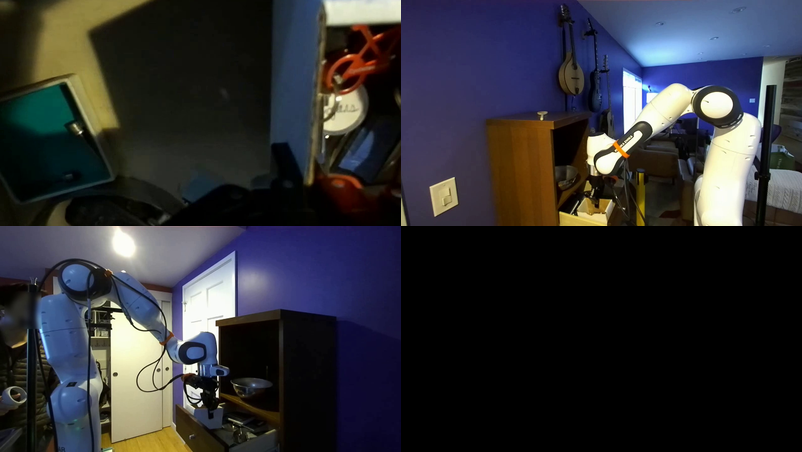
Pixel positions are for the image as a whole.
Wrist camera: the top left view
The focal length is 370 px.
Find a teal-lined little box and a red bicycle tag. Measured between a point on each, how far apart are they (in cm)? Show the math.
Teal-lined little box: pixel (35, 142), depth ≈ 24.0 cm
Red bicycle tag: pixel (360, 64), depth ≈ 19.8 cm
Offset across the image ≈ 19.9 cm
Depth offset = 24.0 − 19.8 = 4.2 cm
Distance = √(offset across the image² + depth offset²) = √(19.9² + 4.2²) = 20.3 cm
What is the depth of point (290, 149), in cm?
15.9
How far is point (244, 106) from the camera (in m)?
0.241
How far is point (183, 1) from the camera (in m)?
0.216
